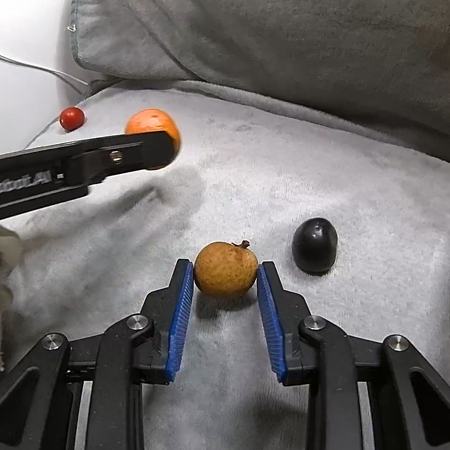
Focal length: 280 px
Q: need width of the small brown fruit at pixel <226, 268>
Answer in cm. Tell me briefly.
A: 3 cm or so.
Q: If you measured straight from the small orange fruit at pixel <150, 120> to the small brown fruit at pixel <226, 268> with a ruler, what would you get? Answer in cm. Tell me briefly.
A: approx 9 cm
